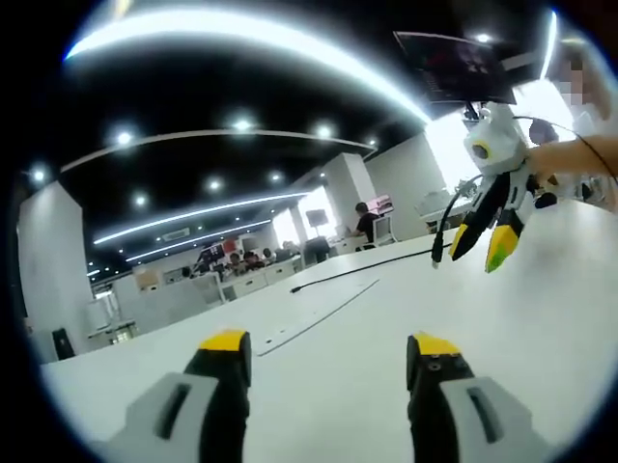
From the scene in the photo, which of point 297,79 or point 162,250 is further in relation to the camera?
point 162,250

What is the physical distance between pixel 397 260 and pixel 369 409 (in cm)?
47.4

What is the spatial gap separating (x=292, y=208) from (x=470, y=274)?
20.663 ft

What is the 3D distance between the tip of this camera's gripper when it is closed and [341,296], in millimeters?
300

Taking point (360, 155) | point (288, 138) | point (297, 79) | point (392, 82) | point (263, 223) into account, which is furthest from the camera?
point (263, 223)

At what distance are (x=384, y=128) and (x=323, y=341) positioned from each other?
5.023 m

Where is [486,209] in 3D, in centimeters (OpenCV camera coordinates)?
(21.4, -3.7, 20.6)

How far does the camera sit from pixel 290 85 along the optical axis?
2179 mm

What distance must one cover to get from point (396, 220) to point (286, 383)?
5.610 metres

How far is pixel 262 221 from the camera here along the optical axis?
19.973ft

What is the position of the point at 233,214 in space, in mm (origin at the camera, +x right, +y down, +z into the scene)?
(-2705, -682, 5585)

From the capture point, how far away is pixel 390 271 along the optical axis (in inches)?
18.65

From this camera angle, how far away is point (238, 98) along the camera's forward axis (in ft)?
6.782

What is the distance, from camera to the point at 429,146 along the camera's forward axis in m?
4.087

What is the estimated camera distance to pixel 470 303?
7.32 inches

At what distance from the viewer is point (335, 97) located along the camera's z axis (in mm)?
2738

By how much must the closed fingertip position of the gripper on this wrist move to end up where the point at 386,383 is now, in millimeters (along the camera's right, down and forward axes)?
(54, 70, 6)

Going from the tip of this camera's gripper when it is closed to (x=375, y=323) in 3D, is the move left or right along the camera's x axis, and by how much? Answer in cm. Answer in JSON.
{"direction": "right", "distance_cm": 7.0}

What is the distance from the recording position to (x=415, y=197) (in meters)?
4.767

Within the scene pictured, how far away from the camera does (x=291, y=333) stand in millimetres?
301

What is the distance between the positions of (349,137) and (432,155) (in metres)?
2.043

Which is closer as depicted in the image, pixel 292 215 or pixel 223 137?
pixel 223 137

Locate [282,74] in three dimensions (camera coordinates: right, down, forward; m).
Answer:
(-0.534, -2.064, 1.926)

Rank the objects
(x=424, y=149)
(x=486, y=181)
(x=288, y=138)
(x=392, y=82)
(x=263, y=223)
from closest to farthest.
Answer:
1. (x=486, y=181)
2. (x=392, y=82)
3. (x=288, y=138)
4. (x=424, y=149)
5. (x=263, y=223)

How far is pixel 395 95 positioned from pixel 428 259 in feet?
10.337

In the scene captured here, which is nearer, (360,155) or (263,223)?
(360,155)

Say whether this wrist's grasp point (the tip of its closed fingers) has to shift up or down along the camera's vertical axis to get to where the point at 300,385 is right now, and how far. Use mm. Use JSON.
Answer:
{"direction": "down", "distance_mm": 95}
